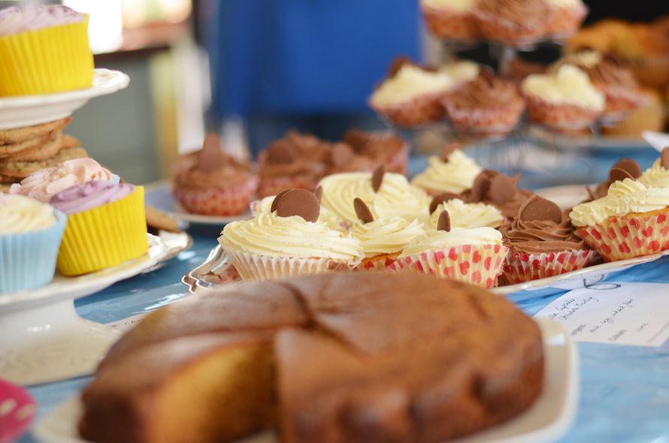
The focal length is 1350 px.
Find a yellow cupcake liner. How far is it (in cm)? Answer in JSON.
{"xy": [104, 236], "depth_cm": 69.0}
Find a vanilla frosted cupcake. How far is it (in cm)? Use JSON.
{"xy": [288, 242], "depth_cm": 74.4}
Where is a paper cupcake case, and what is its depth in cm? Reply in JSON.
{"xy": [281, 266], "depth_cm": 74.4}
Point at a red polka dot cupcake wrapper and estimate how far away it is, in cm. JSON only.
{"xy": [458, 263], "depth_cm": 73.9}
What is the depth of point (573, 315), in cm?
73.5
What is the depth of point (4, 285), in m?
0.662
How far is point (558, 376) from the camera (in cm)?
60.7
